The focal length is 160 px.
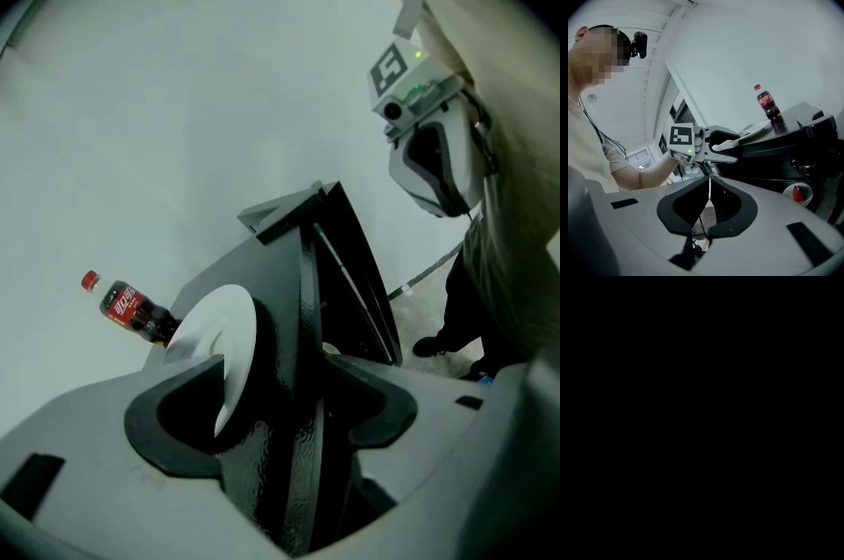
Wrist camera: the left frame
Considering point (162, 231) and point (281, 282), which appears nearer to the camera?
point (281, 282)

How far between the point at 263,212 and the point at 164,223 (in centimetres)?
38.0

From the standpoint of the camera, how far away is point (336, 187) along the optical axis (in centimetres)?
19.0

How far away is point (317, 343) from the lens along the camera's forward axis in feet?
0.31

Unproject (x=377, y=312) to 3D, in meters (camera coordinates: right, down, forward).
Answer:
(0.232, 0.077, 0.358)

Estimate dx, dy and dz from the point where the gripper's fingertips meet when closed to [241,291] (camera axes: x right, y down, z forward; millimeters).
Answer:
(-33, -44, 12)

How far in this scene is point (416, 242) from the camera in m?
0.75

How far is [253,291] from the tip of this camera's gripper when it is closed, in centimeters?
5.4

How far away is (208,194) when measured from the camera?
0.47m

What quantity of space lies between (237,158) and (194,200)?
0.19m

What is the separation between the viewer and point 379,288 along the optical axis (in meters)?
0.32

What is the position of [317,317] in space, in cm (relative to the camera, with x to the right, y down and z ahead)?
(2.5, 2.4, 10.5)

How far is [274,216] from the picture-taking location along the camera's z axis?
0.563 ft

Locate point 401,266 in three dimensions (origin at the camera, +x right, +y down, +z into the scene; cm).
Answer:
(69.1, -7.7, 82.9)

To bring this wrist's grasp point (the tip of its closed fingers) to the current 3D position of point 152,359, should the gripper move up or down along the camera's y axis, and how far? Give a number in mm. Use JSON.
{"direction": "down", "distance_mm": 64}

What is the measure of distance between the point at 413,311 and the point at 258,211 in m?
1.10

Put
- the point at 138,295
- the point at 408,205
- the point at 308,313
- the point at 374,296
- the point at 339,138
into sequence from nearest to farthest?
the point at 308,313, the point at 138,295, the point at 374,296, the point at 339,138, the point at 408,205

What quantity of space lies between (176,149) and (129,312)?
1.601 ft

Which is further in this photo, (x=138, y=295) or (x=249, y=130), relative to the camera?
(x=249, y=130)

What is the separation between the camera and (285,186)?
19.53 inches

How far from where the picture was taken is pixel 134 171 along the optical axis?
35.8cm

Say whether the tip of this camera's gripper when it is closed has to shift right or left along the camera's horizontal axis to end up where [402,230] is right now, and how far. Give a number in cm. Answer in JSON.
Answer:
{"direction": "right", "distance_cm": 60.0}

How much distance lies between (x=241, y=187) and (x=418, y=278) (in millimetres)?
1169

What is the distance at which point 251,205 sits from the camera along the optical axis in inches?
20.16

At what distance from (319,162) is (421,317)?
1.03 m

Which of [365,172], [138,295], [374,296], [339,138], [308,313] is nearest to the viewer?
[308,313]
